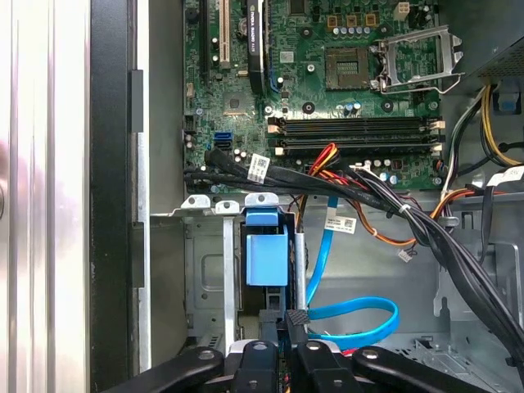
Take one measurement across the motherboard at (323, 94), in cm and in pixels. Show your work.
Actual size ≈ 24.2 cm
Edges: (185, 94), (438, 94)
Size in the image = 438 - 185 = 253 px
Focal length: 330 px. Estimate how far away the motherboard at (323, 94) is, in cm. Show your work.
Distance from the camera = focal length × actual size / size in the image = 330 × 24.2 / 253 = 31.6 cm
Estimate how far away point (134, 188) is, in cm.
15.9
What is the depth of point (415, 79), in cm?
29.5
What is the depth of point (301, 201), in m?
0.260
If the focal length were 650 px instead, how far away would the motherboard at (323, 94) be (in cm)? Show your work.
Distance from the camera = focal length × actual size / size in the image = 650 × 24.2 / 253 = 62.2 cm
